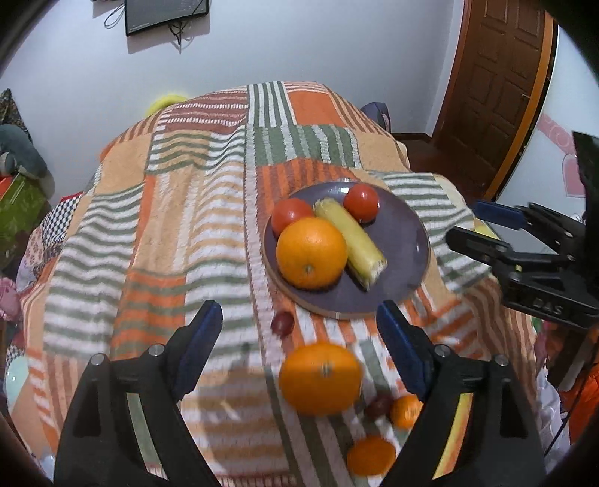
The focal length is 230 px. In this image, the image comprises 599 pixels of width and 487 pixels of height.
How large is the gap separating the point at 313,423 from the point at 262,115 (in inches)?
20.28

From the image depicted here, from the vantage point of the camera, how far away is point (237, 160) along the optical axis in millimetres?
342

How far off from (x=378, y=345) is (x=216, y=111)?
20.54 inches

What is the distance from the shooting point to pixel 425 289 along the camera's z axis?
0.232 m

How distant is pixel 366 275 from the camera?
21.2 cm

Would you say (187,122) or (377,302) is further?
(187,122)

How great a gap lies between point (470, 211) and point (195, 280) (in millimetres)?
409

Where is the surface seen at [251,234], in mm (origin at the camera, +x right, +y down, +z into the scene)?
(-60, -9, 275)

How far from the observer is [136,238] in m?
0.268

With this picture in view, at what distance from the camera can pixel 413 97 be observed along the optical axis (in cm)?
147.6

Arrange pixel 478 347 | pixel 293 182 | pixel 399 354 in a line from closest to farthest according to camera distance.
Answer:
pixel 399 354, pixel 478 347, pixel 293 182

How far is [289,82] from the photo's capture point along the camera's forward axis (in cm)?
55.7

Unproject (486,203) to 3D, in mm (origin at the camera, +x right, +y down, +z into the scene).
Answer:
(168, -35, 156)

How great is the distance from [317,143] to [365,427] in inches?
16.22

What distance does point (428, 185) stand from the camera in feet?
1.175

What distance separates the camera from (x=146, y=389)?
4.7 centimetres
